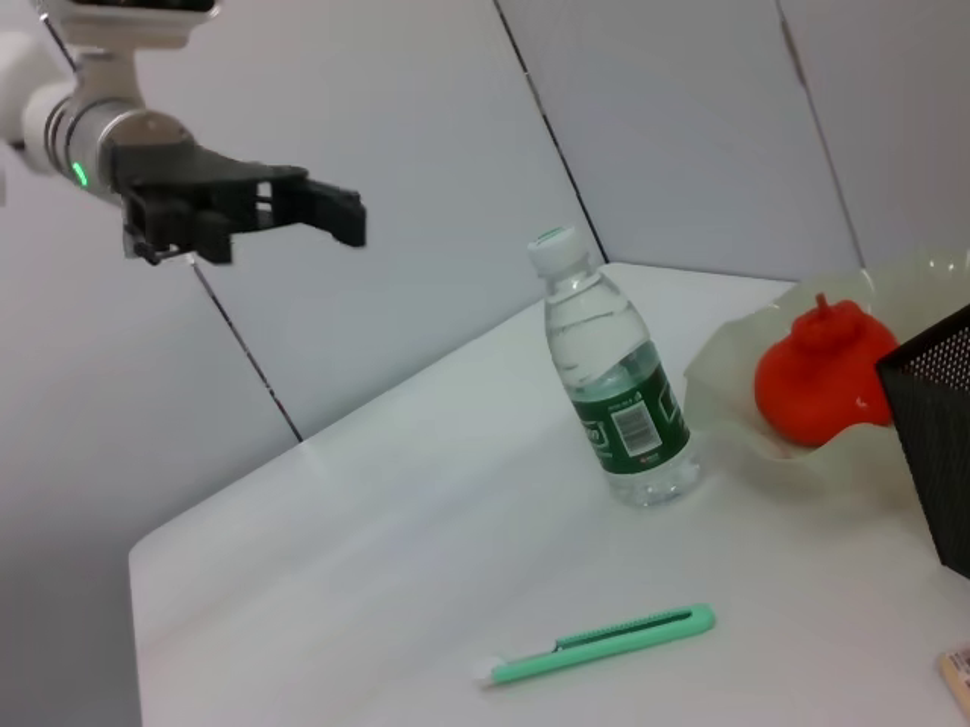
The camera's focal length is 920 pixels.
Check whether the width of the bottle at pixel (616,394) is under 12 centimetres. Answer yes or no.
yes
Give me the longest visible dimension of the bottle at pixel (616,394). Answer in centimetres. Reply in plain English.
Around 18.0 centimetres long.
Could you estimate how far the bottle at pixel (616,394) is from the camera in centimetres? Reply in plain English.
Estimated at 53.4 centimetres.
